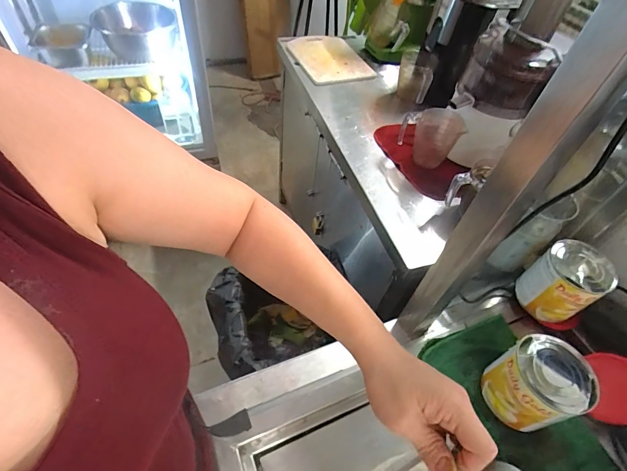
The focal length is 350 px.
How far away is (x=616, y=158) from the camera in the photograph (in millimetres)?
536

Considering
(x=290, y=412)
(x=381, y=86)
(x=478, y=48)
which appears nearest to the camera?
(x=290, y=412)

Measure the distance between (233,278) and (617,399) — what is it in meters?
0.865

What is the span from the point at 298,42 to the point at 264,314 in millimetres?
978

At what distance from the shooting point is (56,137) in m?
0.183

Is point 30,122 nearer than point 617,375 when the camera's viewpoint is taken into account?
Yes

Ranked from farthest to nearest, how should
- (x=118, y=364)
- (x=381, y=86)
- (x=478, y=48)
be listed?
(x=381, y=86)
(x=478, y=48)
(x=118, y=364)

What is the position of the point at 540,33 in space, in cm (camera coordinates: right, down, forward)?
(40.9, -36.4, 63.3)

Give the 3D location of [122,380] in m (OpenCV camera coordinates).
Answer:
(-0.111, 0.084, 0.204)

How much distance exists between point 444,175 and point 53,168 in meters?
0.831

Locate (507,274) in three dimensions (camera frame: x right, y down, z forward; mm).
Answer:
(367, 74, 665)

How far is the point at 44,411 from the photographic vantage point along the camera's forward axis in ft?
0.588

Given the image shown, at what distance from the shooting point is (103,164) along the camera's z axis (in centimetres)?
21.0

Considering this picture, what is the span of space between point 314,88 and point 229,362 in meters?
0.813

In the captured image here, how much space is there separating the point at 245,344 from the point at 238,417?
0.501 metres

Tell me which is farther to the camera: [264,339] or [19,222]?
[264,339]

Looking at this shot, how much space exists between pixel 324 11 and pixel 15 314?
2.881 m

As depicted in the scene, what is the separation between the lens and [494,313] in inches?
24.69

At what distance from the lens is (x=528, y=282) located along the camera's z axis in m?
0.606

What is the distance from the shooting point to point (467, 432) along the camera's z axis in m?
0.243

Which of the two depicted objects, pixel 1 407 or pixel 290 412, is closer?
pixel 1 407

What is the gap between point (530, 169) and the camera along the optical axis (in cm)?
32.9

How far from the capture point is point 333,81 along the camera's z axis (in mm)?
1085
